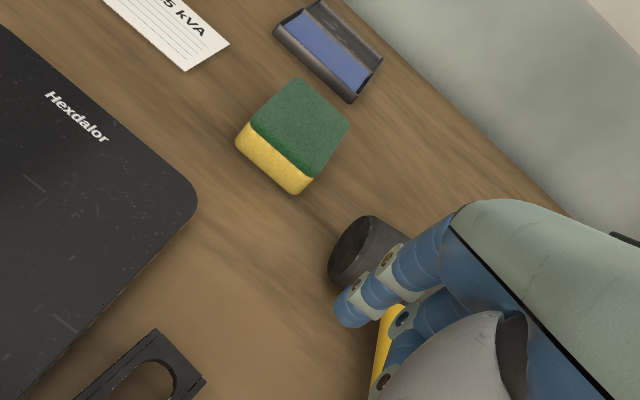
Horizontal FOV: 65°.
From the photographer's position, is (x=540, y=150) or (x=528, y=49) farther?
(x=540, y=150)

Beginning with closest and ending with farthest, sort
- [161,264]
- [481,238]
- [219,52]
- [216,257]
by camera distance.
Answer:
1. [481,238]
2. [161,264]
3. [216,257]
4. [219,52]

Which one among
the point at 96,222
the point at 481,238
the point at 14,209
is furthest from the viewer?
the point at 96,222

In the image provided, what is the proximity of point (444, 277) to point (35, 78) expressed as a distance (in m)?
0.273

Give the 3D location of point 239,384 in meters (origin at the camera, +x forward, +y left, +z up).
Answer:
(0.272, 0.044, -0.101)

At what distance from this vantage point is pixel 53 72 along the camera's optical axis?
11.50 inches

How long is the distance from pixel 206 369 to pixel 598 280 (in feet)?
0.775

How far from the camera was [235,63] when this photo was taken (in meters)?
0.442

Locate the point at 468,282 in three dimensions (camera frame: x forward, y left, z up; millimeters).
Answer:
(94, -28, -16)

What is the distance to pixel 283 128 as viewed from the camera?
37.4cm

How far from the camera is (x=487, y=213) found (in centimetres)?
10.3

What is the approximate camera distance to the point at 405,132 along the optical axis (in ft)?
1.861

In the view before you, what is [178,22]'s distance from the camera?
42.1 centimetres

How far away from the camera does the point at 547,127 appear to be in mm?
688

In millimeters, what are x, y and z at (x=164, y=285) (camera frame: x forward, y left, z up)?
(278, 87, -48)

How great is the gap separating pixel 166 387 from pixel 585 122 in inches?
24.98

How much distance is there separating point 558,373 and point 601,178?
74.1cm

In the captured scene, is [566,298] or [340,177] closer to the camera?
[566,298]

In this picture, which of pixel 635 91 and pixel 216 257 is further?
pixel 635 91

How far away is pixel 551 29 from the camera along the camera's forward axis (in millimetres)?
622

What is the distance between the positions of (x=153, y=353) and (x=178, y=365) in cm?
1.3

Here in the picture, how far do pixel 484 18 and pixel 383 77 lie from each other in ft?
0.517

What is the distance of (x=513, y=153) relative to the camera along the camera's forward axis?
0.723 m
